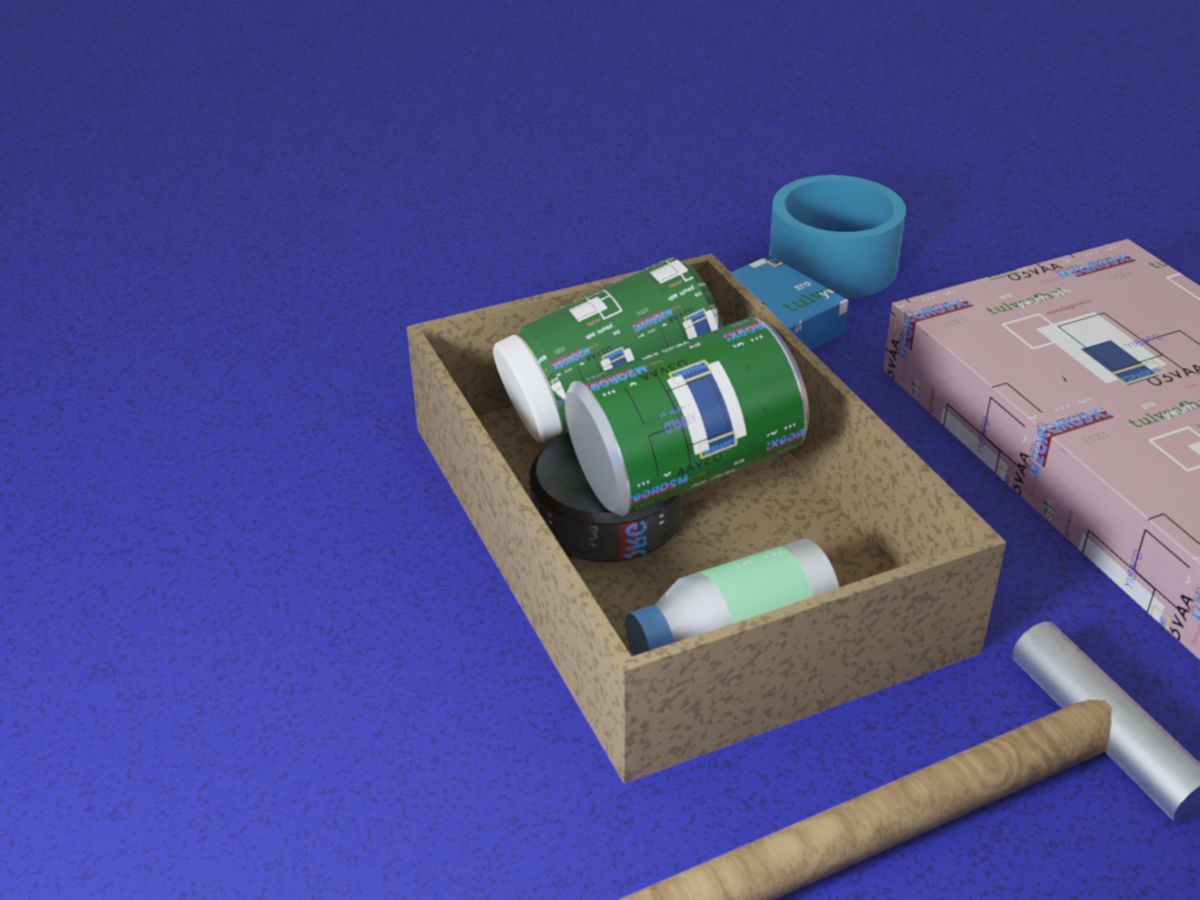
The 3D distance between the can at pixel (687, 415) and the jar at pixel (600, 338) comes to 10.2 centimeters.
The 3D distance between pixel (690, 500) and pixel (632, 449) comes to 12.1 centimeters.
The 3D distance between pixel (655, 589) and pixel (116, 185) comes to 62.8 centimeters.
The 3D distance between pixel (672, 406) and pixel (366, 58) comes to 75.5 centimeters.
